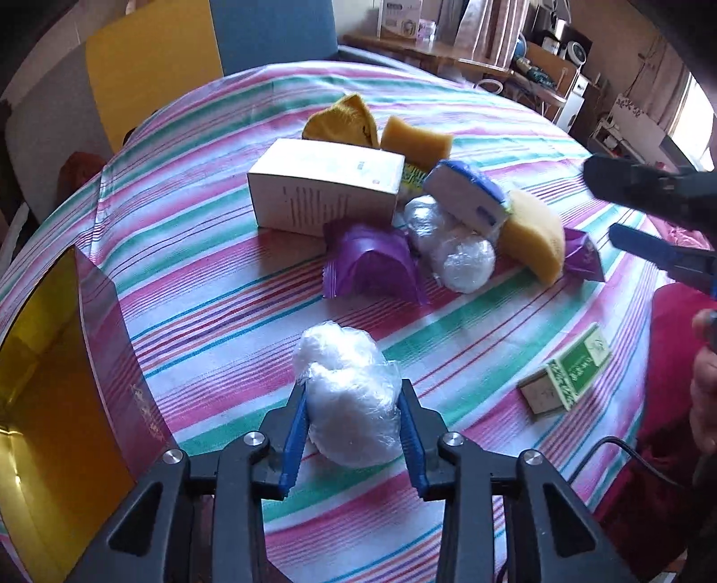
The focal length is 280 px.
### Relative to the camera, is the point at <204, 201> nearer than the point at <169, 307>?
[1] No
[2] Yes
1

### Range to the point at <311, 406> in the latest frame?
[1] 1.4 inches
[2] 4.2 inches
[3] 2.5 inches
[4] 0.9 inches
2

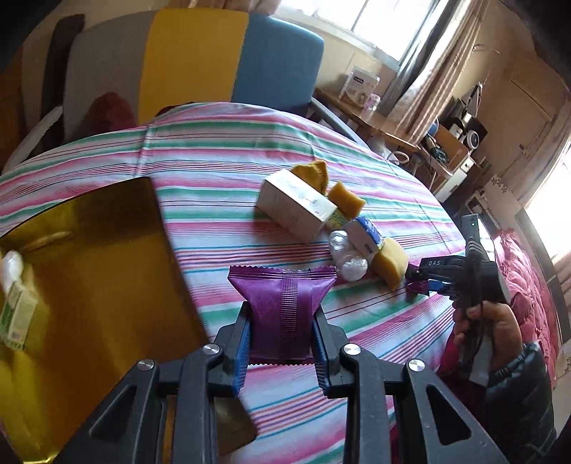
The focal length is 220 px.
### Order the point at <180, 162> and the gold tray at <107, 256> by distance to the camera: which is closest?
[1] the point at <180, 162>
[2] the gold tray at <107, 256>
2

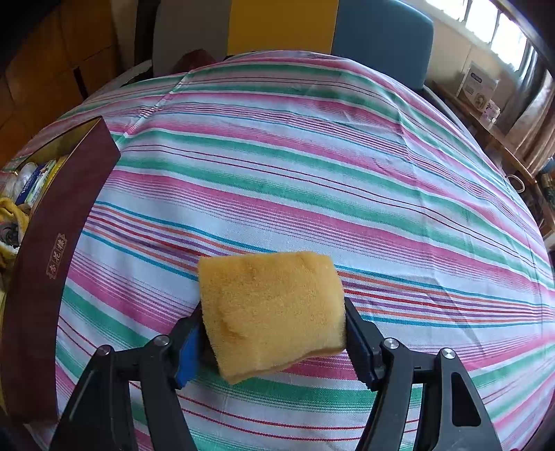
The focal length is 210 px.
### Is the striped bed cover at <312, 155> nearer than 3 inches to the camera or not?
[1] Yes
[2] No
2

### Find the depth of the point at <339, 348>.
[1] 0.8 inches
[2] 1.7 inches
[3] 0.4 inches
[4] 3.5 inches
4

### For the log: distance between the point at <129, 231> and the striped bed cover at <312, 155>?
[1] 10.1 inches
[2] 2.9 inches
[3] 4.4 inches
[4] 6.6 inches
4

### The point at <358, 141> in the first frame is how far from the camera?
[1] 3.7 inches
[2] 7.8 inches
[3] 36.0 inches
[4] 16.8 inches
2

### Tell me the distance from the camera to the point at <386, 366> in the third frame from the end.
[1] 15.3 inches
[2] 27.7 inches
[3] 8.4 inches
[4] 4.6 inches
4

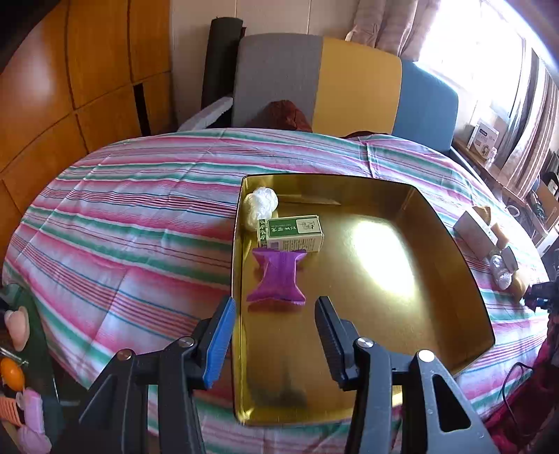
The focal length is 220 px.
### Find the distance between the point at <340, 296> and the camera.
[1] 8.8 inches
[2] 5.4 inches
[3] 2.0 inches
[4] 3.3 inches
1

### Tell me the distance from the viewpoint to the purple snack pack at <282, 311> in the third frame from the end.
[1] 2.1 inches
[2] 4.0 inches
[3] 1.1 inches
2

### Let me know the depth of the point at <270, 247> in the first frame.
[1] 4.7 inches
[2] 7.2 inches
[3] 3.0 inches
2

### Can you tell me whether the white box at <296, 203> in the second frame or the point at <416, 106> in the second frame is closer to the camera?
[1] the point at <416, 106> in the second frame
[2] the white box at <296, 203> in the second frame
2

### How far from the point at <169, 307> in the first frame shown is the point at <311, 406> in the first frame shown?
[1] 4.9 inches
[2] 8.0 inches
1

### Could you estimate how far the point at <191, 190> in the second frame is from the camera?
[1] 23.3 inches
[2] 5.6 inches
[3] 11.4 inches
3

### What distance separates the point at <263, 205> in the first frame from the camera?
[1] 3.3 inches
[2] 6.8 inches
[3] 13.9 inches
2

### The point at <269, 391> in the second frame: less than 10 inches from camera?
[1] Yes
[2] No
1

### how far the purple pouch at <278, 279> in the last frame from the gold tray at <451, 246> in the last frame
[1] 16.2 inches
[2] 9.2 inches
2

